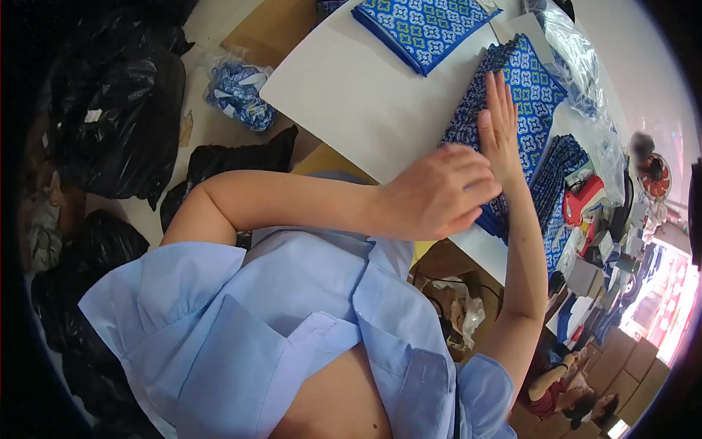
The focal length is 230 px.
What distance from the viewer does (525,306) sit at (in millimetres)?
231

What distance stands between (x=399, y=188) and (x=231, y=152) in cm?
77.9

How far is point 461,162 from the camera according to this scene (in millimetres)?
199

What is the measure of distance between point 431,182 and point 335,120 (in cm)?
16.2

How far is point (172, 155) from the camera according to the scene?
85.3 cm

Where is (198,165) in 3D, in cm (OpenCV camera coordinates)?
(-65.5, -19.7, 71.8)

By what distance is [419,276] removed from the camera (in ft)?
2.52

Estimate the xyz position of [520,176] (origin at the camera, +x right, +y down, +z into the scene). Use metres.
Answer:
(0.212, -0.049, 0.242)

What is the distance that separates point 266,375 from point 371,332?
3.58 inches

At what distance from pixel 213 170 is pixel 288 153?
0.31m

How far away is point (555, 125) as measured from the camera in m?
0.35

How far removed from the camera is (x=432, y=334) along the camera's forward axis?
19.5 centimetres

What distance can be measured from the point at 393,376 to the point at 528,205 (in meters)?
0.26

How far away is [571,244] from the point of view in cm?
44.9

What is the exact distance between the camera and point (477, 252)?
1.244ft

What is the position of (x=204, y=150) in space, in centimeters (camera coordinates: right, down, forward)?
(-62.8, -25.7, 71.9)

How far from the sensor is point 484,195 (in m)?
0.19
